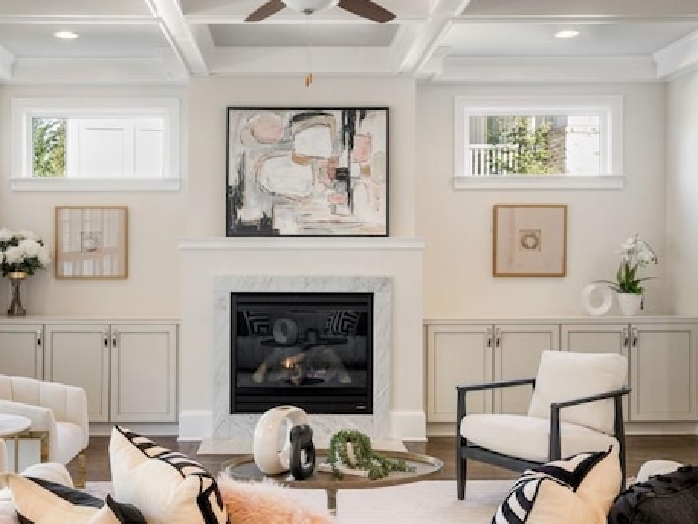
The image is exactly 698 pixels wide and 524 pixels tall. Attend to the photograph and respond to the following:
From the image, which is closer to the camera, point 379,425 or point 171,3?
point 171,3

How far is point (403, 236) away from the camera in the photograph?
21.1 ft

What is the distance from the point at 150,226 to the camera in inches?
270

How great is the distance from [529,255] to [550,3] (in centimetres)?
251

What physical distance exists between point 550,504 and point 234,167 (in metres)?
4.64

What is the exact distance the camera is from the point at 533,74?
6803mm

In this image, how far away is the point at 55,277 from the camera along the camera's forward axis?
680cm

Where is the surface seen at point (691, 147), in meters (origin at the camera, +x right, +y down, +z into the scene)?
(2.52, -0.84, 6.66)

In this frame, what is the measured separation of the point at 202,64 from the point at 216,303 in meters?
1.66

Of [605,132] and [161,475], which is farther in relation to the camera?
[605,132]

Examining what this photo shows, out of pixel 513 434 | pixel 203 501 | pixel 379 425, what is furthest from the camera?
pixel 379 425

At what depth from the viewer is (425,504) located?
4.72 meters

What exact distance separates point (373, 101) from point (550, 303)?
7.01 ft

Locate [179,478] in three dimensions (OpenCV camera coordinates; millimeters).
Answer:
(-389, 498, 2012)

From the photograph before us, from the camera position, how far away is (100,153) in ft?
22.8

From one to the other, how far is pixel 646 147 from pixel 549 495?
554 cm

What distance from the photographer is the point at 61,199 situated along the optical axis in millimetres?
6813

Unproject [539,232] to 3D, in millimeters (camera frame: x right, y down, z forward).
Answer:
(1495, -227, 7015)

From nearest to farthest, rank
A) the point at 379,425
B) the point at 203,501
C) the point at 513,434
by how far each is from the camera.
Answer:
1. the point at 203,501
2. the point at 513,434
3. the point at 379,425

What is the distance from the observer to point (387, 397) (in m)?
6.33

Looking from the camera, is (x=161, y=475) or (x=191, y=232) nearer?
(x=161, y=475)

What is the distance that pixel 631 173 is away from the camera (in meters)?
7.06

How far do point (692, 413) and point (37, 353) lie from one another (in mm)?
4828
